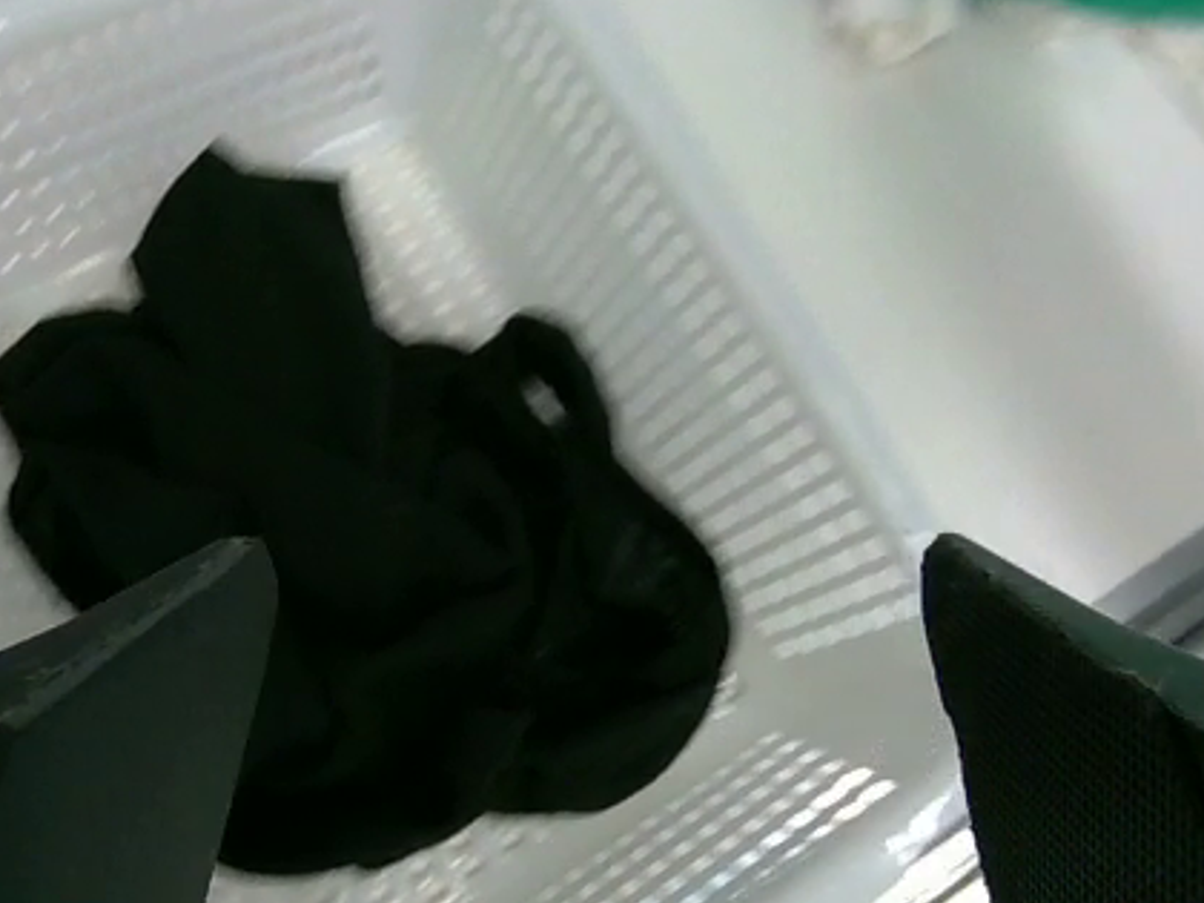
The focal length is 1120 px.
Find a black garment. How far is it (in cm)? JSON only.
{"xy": [365, 534], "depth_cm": 31.5}
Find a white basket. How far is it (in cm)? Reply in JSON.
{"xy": [594, 104], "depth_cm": 36.6}
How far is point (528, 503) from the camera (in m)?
0.37
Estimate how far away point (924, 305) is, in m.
0.48
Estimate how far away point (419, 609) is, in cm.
31.4
